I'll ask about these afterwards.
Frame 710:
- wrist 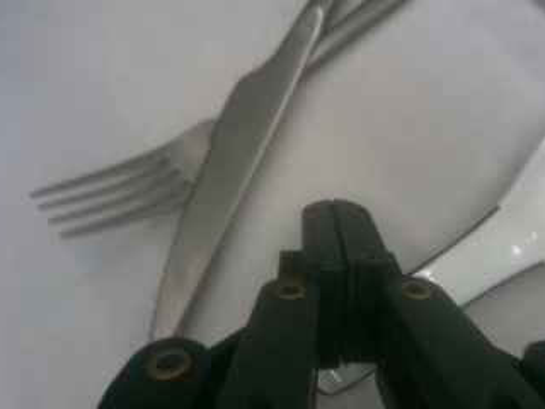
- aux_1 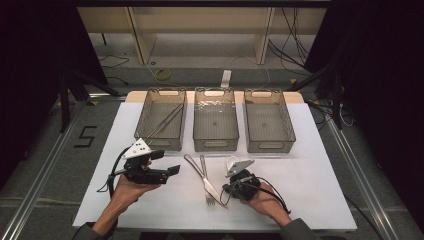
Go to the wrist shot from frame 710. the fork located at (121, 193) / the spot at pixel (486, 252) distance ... 11.7 cm
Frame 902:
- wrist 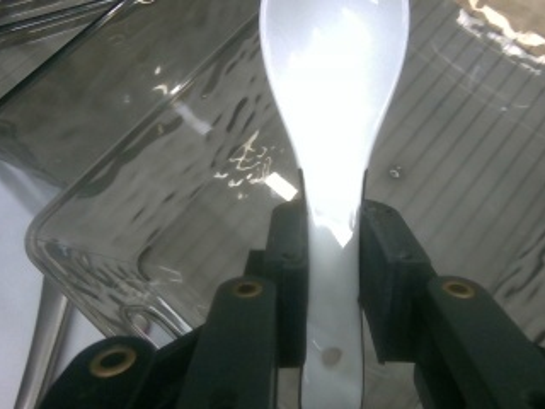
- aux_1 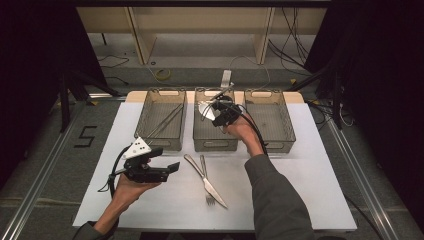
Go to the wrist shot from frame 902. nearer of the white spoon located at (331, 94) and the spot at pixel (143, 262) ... the white spoon located at (331, 94)
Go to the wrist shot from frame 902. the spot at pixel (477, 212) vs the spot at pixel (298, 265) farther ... the spot at pixel (477, 212)
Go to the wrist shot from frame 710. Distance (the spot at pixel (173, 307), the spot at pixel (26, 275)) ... 5.0 cm
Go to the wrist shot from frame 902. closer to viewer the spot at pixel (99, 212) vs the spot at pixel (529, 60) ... the spot at pixel (99, 212)
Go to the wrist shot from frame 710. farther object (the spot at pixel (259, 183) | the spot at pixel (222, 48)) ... the spot at pixel (222, 48)
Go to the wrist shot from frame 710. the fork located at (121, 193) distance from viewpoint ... 12.7 cm
